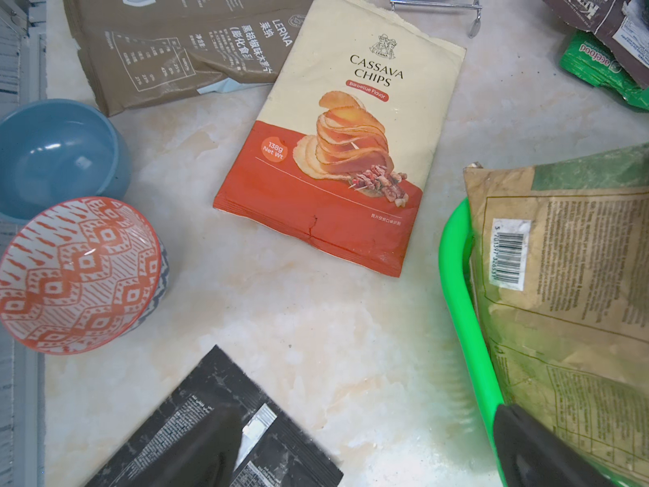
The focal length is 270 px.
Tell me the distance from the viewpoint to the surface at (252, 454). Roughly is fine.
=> ~9 inches
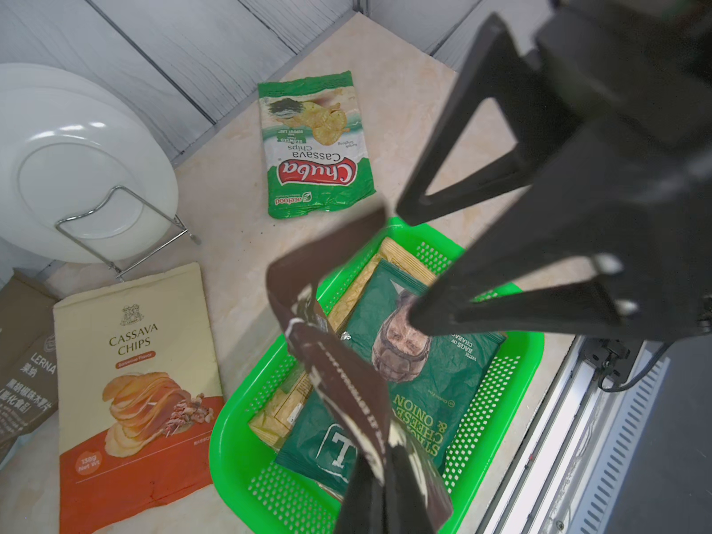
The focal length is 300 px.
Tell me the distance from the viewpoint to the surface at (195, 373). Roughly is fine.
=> ~16 inches
